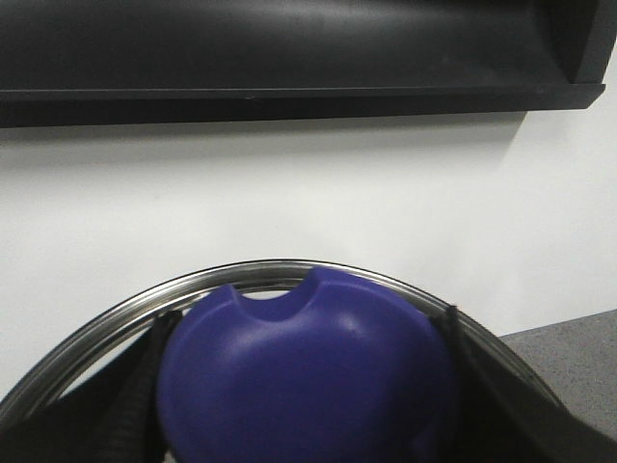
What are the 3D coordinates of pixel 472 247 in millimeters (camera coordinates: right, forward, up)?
(184, 535, -39)

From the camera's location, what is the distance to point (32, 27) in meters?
0.280

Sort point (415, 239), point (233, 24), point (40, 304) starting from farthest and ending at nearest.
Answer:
point (415, 239), point (40, 304), point (233, 24)

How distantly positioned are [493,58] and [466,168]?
0.394 ft

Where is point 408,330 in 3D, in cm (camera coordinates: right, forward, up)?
(2.2, 10.5, -2.6)

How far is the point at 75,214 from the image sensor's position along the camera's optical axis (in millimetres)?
364

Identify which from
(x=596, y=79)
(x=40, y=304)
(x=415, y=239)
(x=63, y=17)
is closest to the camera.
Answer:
(x=63, y=17)

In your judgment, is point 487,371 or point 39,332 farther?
point 39,332

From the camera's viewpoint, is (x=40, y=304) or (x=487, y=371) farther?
(x=40, y=304)

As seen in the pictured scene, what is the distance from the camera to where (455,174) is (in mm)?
488

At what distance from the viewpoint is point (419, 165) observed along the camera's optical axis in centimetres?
46.8

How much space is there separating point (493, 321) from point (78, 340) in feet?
1.768

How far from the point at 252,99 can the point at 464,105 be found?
177 millimetres

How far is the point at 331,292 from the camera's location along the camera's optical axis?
106 mm

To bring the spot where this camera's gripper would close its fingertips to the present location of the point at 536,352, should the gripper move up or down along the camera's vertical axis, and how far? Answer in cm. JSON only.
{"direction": "down", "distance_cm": 13.8}

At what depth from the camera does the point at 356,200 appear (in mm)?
456

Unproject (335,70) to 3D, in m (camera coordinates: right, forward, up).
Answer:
(0.020, 0.349, 0.103)

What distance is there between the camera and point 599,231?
0.603 m

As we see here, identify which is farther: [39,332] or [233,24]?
[39,332]

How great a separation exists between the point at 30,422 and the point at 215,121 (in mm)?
273

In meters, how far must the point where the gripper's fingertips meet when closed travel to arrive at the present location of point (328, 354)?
0.016

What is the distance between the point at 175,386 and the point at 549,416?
66 millimetres

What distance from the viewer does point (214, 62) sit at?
316 mm

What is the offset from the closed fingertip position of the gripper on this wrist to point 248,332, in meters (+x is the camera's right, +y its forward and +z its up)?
(-0.012, -0.016, 0.008)

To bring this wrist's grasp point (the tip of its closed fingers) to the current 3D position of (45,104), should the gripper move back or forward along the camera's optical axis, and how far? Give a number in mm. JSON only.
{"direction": "forward", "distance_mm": 154}

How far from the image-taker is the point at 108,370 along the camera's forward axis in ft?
0.259

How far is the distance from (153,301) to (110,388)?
0.100 metres
